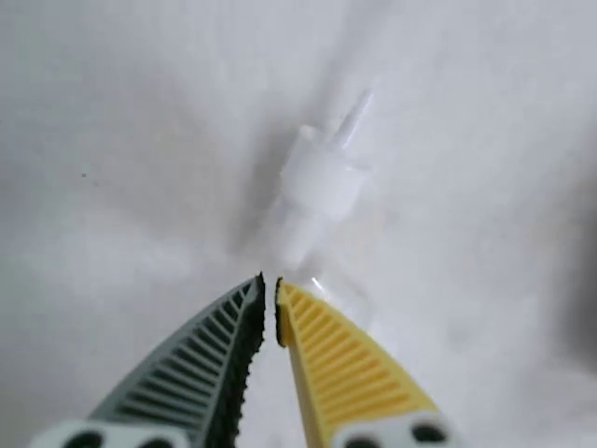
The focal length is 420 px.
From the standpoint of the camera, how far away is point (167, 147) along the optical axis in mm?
132

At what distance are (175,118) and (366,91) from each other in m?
0.06

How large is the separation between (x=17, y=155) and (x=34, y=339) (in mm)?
68

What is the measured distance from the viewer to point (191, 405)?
8.2 cm

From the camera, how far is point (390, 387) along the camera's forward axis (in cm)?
8.9

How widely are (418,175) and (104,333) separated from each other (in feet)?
0.41

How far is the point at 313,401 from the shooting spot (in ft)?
0.28

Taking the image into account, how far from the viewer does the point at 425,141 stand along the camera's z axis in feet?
0.43

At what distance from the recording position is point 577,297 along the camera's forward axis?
0.15 metres

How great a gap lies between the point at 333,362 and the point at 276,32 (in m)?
0.09

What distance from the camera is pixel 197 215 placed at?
0.14 m

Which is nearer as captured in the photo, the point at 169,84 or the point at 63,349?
the point at 169,84

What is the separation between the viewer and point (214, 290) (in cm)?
14.9

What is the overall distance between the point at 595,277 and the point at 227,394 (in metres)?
0.13

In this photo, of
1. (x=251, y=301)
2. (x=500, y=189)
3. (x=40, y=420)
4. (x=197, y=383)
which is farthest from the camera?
(x=40, y=420)

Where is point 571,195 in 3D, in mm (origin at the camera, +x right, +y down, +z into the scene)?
(89, -10, 138)

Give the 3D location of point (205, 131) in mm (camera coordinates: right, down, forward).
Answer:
(-29, -29, 130)

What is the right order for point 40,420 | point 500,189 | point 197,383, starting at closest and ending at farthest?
point 197,383 → point 500,189 → point 40,420

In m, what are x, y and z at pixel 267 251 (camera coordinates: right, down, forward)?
(-0.011, 0.009, 0.144)

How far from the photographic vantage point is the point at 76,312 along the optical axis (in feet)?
0.49

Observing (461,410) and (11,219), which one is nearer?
(11,219)

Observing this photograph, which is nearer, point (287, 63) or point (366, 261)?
point (287, 63)

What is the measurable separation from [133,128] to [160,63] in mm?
21
